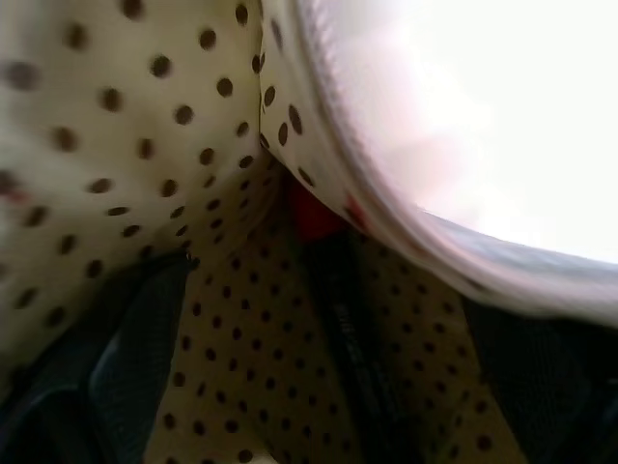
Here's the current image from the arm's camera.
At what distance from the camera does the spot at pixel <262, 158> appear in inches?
2.8
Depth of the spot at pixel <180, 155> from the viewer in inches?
2.7
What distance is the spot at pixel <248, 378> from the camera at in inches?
3.8
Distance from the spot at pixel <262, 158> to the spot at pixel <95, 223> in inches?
1.2
